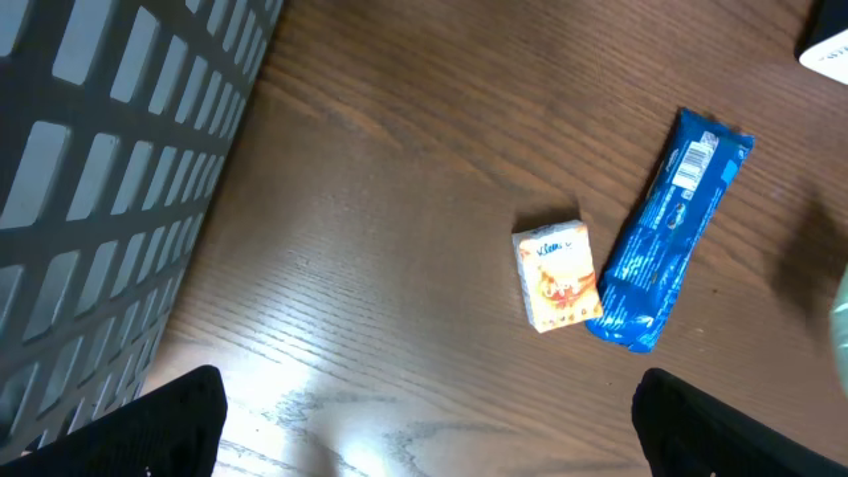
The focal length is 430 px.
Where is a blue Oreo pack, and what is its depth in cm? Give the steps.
Location: (640, 284)
Edges: (613, 341), (719, 124)
Apparent size = sqrt((719 - 613)^2 + (341 - 124)^2) = 242 px
True size: about 18.5 cm
Distance = focal length * true size / apparent size = 430 * 18.5 / 242 = 32.9 cm
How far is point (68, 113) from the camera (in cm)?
10.1
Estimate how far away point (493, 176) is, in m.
0.332
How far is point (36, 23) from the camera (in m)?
0.084
